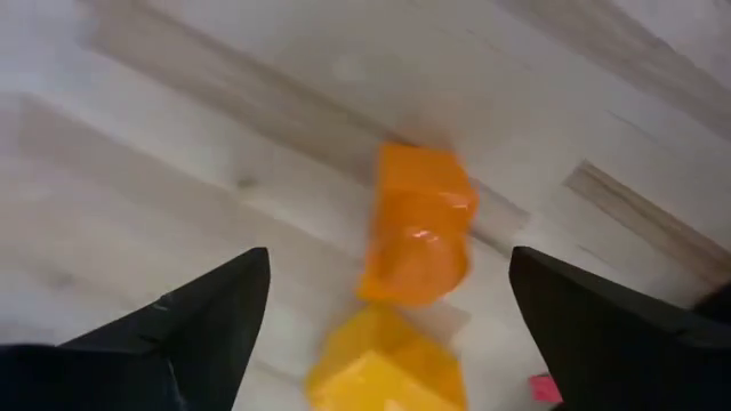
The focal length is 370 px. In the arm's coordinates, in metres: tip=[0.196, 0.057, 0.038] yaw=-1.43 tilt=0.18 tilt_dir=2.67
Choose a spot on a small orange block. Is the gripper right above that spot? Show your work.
Small orange block: at (417, 233)
Spot straight below the gripper: (399, 265)
Gap right in the picture ≈ 0.005 m
Gap up in the picture ≈ 0.010 m
Picture right, in the arm's axes = (cos(yaw), sin(yaw)) = (cos(-1.43), sin(-1.43)) = (0.140, -0.990)
Picture up, in the arm's axes = (-sin(yaw), cos(yaw)) = (0.990, 0.140)
Move = gap right × picture right + gap up × picture up = 0.005 × (0.140, -0.990) + 0.010 × (0.990, 0.140) = (0.011, -0.004) m
Target = tip + move = (0.196, 0.057) + (0.011, -0.004) = (0.207, 0.053) m
Length of the move = √(0.011² + (-0.004)²) = 0.012 m
Lined up (within 0.02 m)? 0.012 < 0.02, so yes
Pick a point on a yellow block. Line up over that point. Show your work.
Yellow block: at (383, 371)
Spot straight below the gripper: (399, 265)
Gap right in the picture ≈ -0.004 m
Gap up in the picture ≈ -0.072 m
Picture right, in the arm's axes = (cos(yaw), sin(yaw)) = (cos(-1.43), sin(-1.43)) = (0.140, -0.990)
Picture up, in the arm's axes = (-sin(yaw), cos(yaw)) = (0.990, 0.140)
Move = gap right × picture right + gap up × picture up = -0.004 × (0.140, -0.990) + (-0.072) × (0.990, 0.140) = (-0.072, -0.006) m
Target = tip + move = (0.196, 0.057) + (-0.072, -0.006) = (0.124, 0.051) m
Length of the move = √((-0.072)² + (-0.006)²) = 0.072 m
Lined up before moving (within 0.02 m)? 0.072 ≥ 0.02, so no
